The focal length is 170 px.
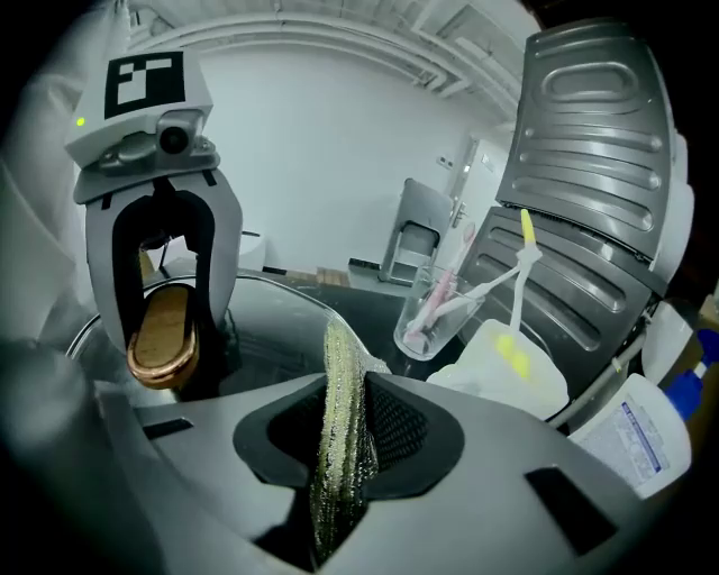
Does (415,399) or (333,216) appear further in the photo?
(333,216)

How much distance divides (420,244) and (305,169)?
4.766 feet

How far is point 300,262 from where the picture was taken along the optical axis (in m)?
1.88

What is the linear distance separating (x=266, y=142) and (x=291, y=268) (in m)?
1.38

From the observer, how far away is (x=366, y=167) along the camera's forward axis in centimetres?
153.3

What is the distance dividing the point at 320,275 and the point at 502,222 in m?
1.61

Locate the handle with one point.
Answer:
[161, 327]

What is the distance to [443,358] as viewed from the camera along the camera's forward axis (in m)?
0.21

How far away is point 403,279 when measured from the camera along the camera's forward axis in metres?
1.92

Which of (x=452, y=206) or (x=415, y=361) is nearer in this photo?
(x=415, y=361)

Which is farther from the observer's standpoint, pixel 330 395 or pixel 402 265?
pixel 402 265

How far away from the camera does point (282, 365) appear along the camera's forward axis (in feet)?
0.45

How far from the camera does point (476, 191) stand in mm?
1718

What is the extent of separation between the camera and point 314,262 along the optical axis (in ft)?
6.28

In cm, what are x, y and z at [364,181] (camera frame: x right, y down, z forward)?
(8.3, -110.9, 159.5)

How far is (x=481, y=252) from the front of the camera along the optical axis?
0.48 metres

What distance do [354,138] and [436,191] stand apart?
1016 millimetres

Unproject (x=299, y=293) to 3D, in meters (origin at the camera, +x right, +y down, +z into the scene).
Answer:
(-0.080, 0.008, 0.230)
